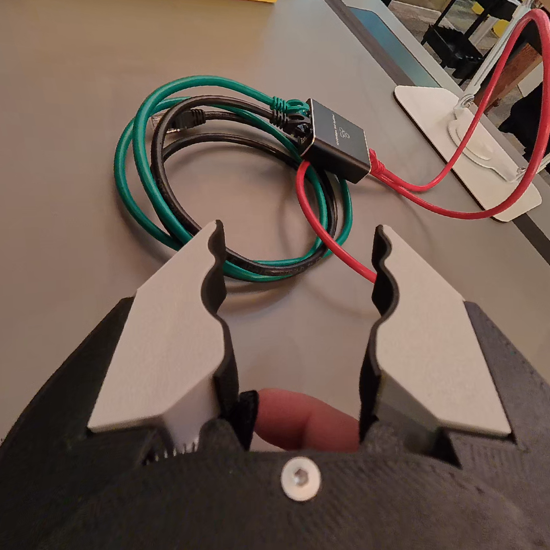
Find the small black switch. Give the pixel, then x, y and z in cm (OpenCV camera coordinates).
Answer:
(338, 140), at (5.0, -10.5, 24.1)

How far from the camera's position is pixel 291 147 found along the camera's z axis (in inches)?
10.19

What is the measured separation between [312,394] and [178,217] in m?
0.123

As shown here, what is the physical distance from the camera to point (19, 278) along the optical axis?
164 millimetres

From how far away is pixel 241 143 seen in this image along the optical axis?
251 millimetres

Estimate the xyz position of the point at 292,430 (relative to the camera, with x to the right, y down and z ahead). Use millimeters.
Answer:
(9, 67, 145)

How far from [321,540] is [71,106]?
0.868 ft

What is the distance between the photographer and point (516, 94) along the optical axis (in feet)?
9.844

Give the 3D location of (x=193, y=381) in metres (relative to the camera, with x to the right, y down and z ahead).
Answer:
(-0.017, 0.022, 0.071)

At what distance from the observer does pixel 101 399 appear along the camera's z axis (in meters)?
0.069

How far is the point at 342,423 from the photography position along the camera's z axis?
0.152 m

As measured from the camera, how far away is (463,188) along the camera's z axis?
0.360 meters

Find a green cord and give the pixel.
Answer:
[131, 180]

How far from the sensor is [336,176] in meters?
0.284

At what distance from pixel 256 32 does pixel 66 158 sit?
266 mm

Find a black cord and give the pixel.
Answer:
(172,201)

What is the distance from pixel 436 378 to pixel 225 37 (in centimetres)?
37.2

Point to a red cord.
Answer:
(544, 88)
